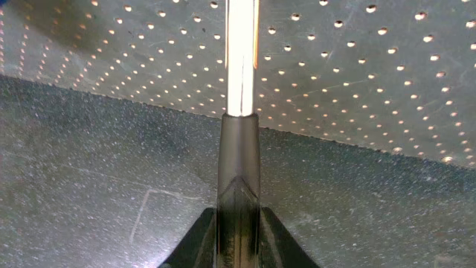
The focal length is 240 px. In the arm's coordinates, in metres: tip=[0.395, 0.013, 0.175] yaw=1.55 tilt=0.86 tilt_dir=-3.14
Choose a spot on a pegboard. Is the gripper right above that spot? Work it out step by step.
Pegboard: pixel (366, 74)
Going straight down, the gripper lands at: (237, 211)
Offset right in the image ≈ 0.089 m
Offset up in the image ≈ 0.099 m
Image right, in the arm's axes = (cos(yaw), sin(yaw)) = (cos(1.55), sin(1.55)) = (0.021, 1.000)
Image up, in the arm's axes = (-sin(yaw), cos(yaw)) = (-1.000, 0.021)
Move = offset right × image right + offset up × image up = 0.089 × (0.021, 1.000) + 0.099 × (-1.000, 0.021) = (-0.097, 0.091) m
New position = tip + move = (0.395, 0.013) + (-0.097, 0.091) = (0.298, 0.104) m
Distance to move = √((-0.097)² + 0.091²) = 0.133 m
Lined up (within 0.02 m)? 0.133 ≥ 0.02, so no
